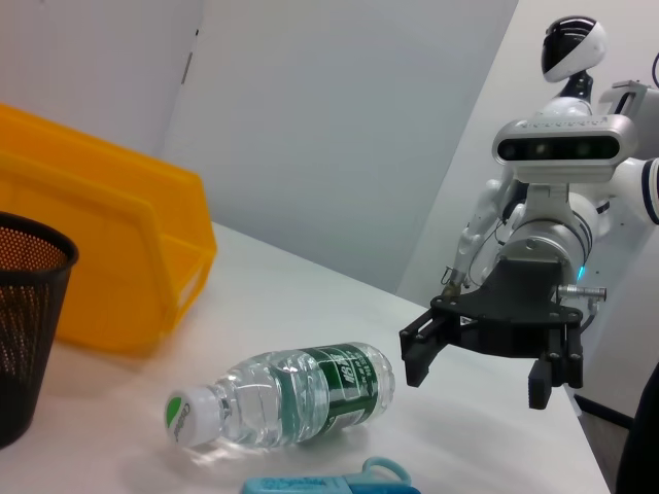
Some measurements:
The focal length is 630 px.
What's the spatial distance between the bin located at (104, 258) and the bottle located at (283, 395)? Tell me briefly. Around 15.0 cm, point to point.
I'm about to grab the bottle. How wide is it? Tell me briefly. Close to 5.9 cm.
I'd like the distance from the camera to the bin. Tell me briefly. Somewhere near 41.8 cm.
